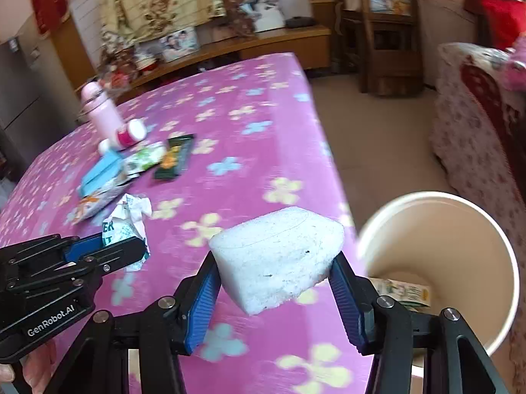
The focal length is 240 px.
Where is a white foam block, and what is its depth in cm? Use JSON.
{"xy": [271, 257], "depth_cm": 10.1}
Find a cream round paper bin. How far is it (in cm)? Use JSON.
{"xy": [434, 239], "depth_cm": 34.0}
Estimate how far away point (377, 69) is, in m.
1.063
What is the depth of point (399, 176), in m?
0.800
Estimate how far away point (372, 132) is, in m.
1.003
